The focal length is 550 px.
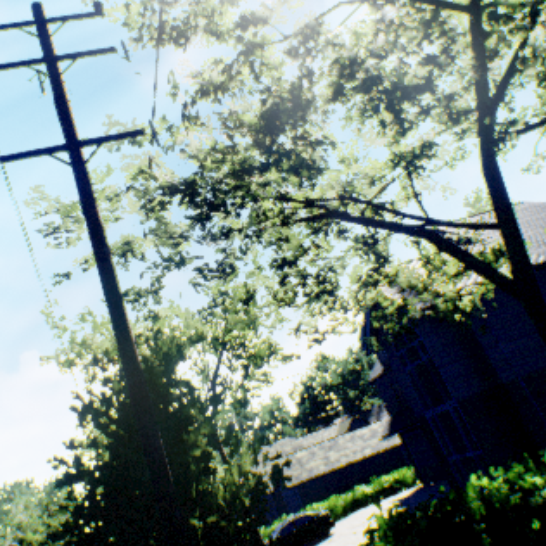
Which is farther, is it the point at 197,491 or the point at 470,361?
the point at 470,361

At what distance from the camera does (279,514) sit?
57135 millimetres

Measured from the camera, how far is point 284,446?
6376cm

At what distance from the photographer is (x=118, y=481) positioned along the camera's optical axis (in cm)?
796

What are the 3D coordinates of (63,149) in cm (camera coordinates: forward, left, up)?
(730, 296, 173)

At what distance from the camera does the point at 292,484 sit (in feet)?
160

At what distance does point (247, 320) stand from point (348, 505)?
120ft

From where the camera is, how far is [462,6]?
33.0ft

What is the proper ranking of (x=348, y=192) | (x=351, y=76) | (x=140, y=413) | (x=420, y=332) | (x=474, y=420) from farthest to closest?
(x=420, y=332) > (x=474, y=420) > (x=348, y=192) > (x=351, y=76) > (x=140, y=413)

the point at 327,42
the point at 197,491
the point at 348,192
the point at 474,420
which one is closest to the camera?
the point at 197,491

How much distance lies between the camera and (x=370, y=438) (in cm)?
5307

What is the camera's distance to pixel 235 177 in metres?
10.6

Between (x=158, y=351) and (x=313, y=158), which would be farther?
(x=313, y=158)

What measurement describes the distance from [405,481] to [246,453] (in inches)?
1659

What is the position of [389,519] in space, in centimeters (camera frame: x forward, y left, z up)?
(868, -159, -345)

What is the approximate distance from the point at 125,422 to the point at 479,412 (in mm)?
15556

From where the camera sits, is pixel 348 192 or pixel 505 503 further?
pixel 348 192

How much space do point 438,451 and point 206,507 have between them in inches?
684

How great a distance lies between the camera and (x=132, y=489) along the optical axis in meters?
7.80

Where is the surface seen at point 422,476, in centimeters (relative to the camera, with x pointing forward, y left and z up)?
(3875, -923, -1267)

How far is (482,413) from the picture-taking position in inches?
809

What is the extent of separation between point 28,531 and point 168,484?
3263 inches

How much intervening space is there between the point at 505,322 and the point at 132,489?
56.4ft
